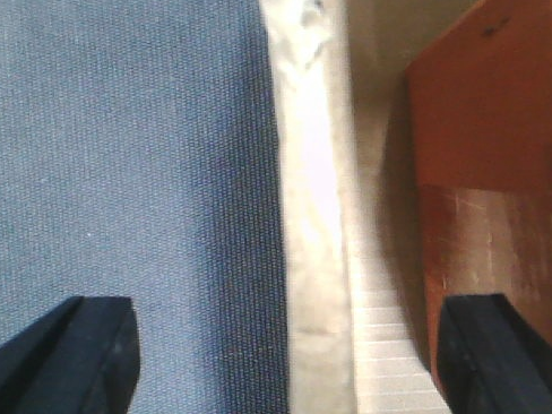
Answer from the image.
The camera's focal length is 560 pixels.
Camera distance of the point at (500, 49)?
0.134 meters
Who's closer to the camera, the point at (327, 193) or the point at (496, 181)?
the point at (327, 193)
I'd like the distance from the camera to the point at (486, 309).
0.102 meters
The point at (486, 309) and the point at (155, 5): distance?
0.212 meters
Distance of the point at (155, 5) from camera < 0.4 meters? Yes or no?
yes
